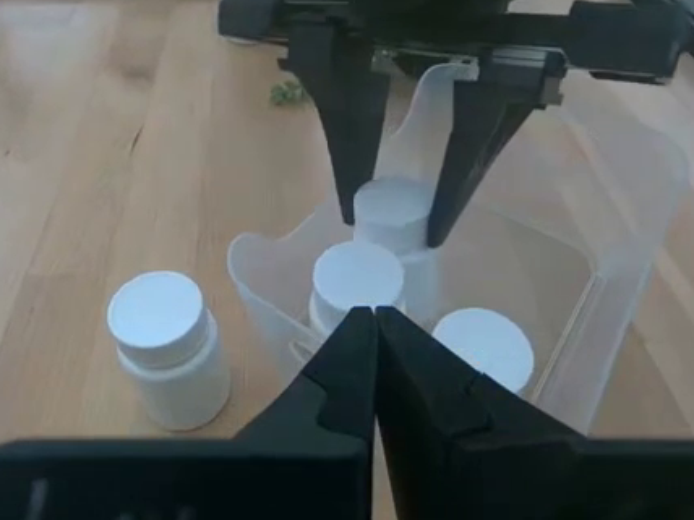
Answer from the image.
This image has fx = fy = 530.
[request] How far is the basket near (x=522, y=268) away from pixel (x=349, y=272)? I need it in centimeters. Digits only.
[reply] 14.2
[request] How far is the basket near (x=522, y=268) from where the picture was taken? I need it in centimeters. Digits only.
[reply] 30.9
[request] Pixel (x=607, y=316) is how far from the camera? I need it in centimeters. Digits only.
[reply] 28.9
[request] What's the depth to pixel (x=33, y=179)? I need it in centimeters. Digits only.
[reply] 34.0
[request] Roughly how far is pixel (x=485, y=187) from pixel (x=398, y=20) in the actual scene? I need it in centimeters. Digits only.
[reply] 17.0
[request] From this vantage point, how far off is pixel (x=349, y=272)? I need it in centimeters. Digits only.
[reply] 20.9
